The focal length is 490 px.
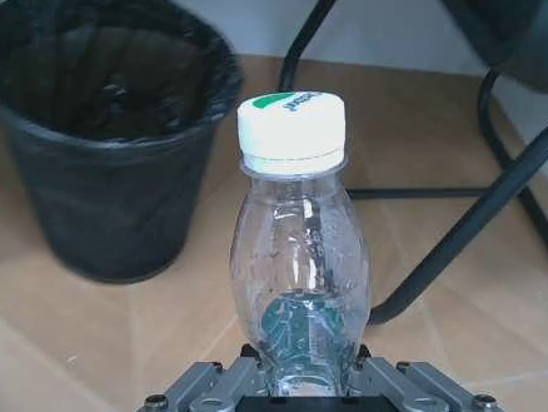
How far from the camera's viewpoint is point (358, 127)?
872 mm

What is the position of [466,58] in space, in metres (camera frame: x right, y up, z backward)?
(0.396, 0.304, -1.027)

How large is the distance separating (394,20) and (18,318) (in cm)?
79.6

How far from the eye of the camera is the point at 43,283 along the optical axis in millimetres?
586

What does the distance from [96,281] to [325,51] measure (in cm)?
62.0

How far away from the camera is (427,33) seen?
0.961 meters

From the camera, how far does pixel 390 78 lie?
38.53 inches

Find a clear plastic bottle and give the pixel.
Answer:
(295,239)

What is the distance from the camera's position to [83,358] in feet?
1.791

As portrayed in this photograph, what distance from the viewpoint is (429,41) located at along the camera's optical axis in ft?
3.212

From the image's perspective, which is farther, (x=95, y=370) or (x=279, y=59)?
(x=279, y=59)

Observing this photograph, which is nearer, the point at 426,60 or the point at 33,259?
the point at 33,259

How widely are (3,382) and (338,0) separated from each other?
30.61 inches

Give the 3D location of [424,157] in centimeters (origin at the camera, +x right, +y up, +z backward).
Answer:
(26.5, 8.5, -86.9)

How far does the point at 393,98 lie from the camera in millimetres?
944

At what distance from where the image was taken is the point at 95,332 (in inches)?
22.35

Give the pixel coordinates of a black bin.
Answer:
(98, 125)

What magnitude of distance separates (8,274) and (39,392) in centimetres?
15.5

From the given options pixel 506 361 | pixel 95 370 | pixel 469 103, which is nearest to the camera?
pixel 95 370
